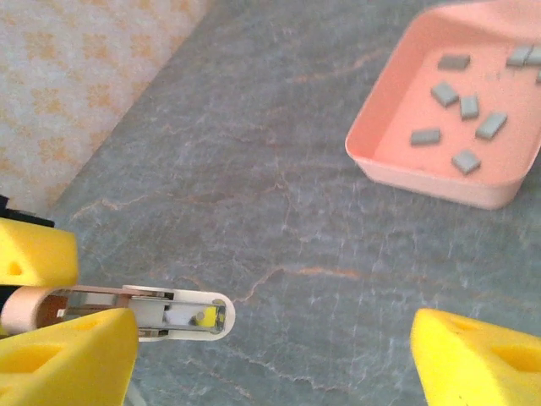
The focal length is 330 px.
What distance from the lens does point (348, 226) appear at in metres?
0.290

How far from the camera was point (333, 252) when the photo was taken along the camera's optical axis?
0.933 feet

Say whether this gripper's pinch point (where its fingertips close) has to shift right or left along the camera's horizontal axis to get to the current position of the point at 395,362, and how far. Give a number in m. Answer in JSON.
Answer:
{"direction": "right", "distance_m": 0.082}

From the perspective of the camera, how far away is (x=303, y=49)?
0.460 m

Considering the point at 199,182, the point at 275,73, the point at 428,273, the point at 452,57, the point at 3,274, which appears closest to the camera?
the point at 3,274

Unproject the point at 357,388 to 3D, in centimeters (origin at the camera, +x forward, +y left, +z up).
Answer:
(22.5, -5.7, -12.9)

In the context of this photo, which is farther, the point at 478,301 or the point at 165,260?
the point at 165,260

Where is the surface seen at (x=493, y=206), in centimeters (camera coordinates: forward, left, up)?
(23.6, -15.8, -0.5)

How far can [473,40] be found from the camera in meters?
0.313

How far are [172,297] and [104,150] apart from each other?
52.2 centimetres

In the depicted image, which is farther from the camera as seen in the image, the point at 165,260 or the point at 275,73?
the point at 275,73

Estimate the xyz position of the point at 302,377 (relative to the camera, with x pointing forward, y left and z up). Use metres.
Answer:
(0.246, -0.021, -0.133)

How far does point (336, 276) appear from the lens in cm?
27.3

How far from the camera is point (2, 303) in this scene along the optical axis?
0.126 metres

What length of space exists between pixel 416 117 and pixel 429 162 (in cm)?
5.5

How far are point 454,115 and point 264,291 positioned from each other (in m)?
0.231

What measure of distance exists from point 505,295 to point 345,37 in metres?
0.353

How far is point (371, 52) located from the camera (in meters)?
0.389

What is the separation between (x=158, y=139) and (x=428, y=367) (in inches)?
20.51

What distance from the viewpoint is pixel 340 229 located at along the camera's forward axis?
0.292 metres

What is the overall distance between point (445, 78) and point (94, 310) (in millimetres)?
342

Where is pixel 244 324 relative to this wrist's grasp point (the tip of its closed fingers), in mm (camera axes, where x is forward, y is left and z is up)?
(198, 26, -74)

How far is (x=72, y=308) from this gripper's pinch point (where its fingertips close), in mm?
91

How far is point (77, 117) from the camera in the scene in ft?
2.169

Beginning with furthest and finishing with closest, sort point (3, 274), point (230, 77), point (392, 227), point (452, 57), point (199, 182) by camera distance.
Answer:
point (230, 77) > point (199, 182) > point (452, 57) > point (392, 227) > point (3, 274)

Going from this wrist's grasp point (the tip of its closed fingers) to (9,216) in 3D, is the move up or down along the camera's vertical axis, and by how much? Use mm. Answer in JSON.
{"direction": "up", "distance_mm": 27}
